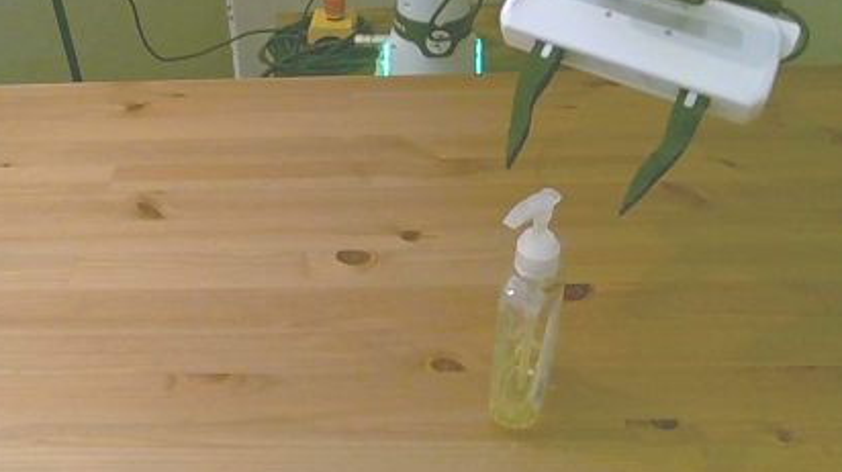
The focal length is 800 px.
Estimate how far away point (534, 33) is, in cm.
61.5
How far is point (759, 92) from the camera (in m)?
0.545
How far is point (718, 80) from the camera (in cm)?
55.7
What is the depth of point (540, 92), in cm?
60.0
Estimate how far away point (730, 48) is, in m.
0.564
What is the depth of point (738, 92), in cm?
54.9
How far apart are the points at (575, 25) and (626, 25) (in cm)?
3.6
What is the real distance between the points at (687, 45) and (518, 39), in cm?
12.3
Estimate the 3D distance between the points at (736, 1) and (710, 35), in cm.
4.1
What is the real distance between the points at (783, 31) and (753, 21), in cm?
2.1
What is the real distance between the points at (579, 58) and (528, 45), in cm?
4.0
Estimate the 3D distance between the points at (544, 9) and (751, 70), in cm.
15.0
